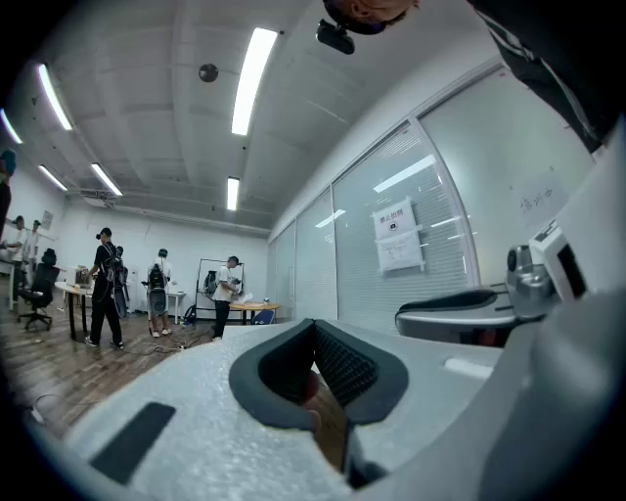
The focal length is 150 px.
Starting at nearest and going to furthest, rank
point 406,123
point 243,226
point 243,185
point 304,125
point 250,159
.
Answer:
point 406,123 < point 304,125 < point 250,159 < point 243,185 < point 243,226

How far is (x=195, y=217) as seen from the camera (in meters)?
3.390

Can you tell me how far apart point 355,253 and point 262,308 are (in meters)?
1.938

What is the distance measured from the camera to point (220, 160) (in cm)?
278.6

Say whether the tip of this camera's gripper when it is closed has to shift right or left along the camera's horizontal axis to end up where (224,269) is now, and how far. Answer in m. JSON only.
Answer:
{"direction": "left", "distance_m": 1.757}

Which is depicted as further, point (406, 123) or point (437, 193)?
point (406, 123)

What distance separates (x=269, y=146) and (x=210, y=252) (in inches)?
129.26

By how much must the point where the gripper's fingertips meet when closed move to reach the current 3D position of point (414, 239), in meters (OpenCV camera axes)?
(0.648, -0.112, 0.749)

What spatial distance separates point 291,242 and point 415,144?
2363 millimetres

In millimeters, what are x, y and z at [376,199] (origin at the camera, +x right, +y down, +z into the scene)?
(533, -421, 1178)

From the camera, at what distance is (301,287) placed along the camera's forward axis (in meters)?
2.164

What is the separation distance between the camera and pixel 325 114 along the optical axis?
6.315 feet

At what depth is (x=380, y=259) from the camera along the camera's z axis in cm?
108.0

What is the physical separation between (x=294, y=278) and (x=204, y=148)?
3314mm

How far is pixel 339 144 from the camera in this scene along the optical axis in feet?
5.907

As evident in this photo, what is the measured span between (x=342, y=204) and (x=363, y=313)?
1114 millimetres

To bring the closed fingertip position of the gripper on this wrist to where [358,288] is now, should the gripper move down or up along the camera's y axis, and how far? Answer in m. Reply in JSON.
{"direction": "down", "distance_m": 0.297}

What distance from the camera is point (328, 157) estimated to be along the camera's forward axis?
2.032 metres

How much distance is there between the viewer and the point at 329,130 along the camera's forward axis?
2.133 meters

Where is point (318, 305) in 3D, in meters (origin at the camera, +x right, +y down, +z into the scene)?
(0.055, 0.697, 1.716)

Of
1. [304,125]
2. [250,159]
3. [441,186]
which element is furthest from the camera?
[250,159]

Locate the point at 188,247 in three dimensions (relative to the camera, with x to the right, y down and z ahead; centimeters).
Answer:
(-360.8, -3.2, 351.0)

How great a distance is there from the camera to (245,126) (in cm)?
139.3

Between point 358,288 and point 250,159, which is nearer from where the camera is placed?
point 358,288

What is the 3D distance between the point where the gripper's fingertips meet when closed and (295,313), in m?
2.362

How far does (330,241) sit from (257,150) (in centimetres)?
249.8

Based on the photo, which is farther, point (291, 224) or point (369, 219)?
point (291, 224)
